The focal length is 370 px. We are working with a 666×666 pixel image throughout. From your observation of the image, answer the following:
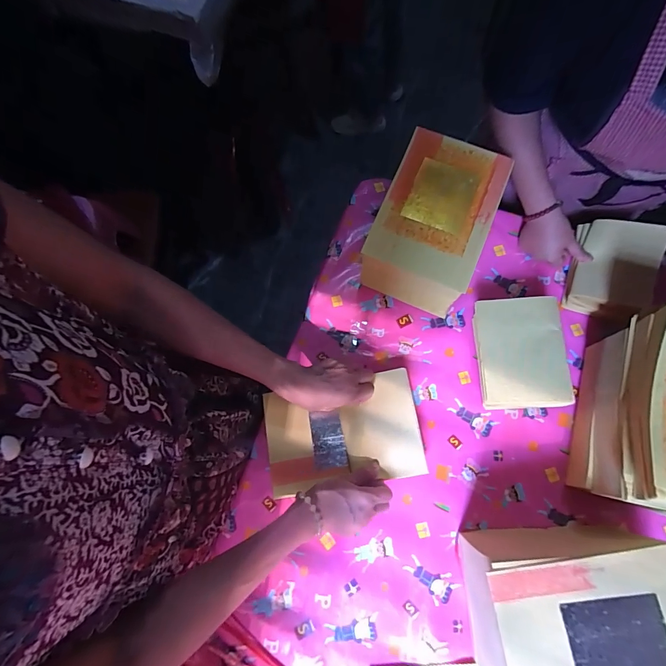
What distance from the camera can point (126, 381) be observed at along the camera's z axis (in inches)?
10.70

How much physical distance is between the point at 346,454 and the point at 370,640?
265mm

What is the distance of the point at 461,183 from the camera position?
1.792ft

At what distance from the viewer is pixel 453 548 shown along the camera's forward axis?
1.762ft

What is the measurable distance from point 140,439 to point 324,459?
1.042ft

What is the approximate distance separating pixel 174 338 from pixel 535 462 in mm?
559

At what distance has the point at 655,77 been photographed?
40.7cm

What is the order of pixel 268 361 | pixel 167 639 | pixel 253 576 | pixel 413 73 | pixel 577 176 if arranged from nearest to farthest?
1. pixel 167 639
2. pixel 253 576
3. pixel 268 361
4. pixel 577 176
5. pixel 413 73

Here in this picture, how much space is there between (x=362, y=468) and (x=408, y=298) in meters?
0.289

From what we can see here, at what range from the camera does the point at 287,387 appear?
0.480 meters

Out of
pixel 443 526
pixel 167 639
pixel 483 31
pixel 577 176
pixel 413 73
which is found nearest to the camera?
pixel 167 639

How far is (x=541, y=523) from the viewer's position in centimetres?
53.8

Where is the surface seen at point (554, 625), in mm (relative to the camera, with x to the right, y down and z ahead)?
(235, 310, 370)

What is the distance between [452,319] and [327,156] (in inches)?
53.97

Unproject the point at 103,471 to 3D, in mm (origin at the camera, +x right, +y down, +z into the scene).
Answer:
(-157, 95, 252)

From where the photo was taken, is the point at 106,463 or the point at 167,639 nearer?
the point at 106,463

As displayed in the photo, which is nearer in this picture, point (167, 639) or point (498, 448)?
point (167, 639)

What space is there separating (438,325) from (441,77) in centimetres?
134.8

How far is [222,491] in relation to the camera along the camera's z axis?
47.1 centimetres

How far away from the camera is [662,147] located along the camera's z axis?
45.4cm

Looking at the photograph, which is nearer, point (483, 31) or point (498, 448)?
point (498, 448)

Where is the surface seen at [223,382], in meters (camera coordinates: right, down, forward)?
(-0.159, 0.074, 0.537)

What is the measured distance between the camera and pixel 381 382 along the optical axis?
0.570 m
